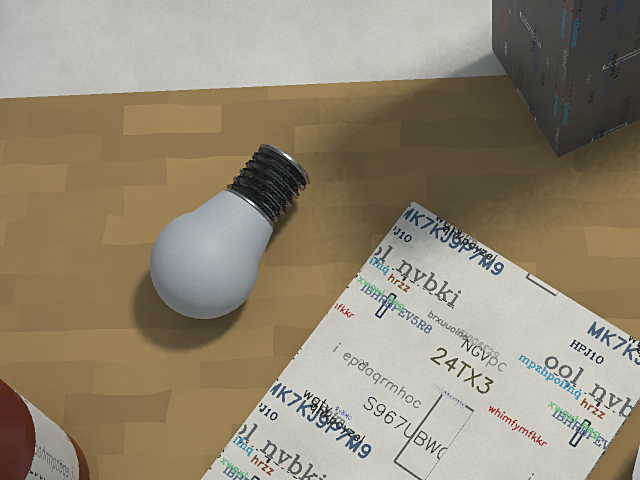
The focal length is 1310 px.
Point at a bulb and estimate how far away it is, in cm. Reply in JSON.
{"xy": [225, 238], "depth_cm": 50.3}
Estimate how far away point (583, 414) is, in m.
0.490
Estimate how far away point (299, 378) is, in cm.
50.8
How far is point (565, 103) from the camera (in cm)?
49.8
